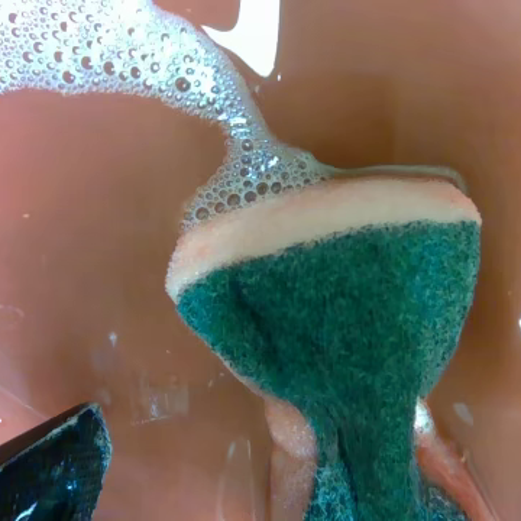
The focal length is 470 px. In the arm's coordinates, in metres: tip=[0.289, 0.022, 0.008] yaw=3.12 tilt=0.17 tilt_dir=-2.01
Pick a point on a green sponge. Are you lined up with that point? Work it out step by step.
Green sponge: pixel (335, 291)
Going straight down, the gripper lands at: (329, 431)
Error right in the picture ≈ 0.000 m
Error up in the picture ≈ 0.034 m
Picture right, in the arm's axes = (cos(yaw), sin(yaw)) = (cos(3.12), sin(3.12)) = (-1.000, 0.022)
Picture up, in the arm's axes = (-sin(yaw), cos(yaw)) = (-0.022, -1.000)
Move = error right × picture right + error up × picture up = 0.000 × (-1.000, 0.022) + 0.034 × (-0.022, -1.000) = (-0.001, -0.034) m
New position = tip + move = (0.289, 0.022) + (-0.001, -0.034) = (0.288, -0.012) m
Length of the move = √((-0.001)² + (-0.034)²) = 0.034 m
Lined up (within 0.02 m)? 0.034 ≥ 0.02, so no
